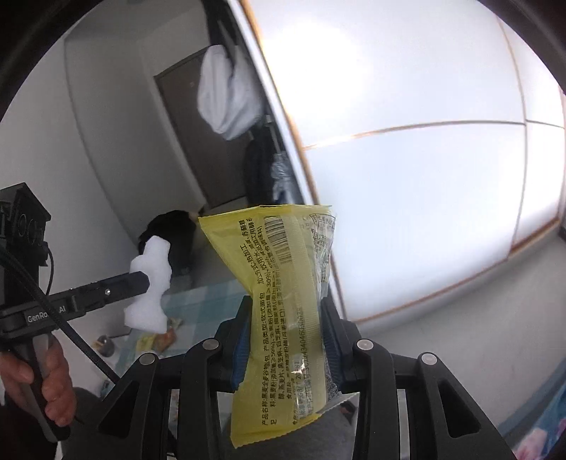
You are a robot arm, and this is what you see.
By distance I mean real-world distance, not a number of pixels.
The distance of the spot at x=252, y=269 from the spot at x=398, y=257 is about twenty-one inches.
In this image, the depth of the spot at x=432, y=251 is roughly twenty-two inches.
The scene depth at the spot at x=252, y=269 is five inches.
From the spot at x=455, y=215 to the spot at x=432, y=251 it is five inches.
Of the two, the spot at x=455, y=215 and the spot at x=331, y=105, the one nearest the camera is the spot at x=331, y=105.
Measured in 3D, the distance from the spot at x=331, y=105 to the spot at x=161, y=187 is eighty-one inches.
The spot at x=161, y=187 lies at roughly seventy-three inches from the camera.
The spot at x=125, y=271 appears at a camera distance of forty-seven inches.
